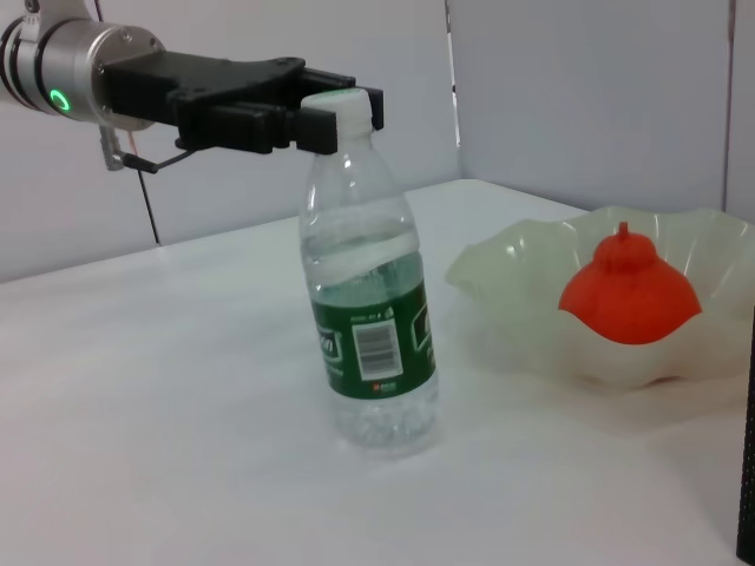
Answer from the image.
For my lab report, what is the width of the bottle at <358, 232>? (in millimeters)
about 58 mm

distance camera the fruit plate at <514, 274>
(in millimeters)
about 521 mm

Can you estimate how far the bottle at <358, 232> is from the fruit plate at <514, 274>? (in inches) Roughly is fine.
about 8 in

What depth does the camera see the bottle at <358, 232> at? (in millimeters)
about 335 mm

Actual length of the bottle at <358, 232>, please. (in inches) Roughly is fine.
about 8 in

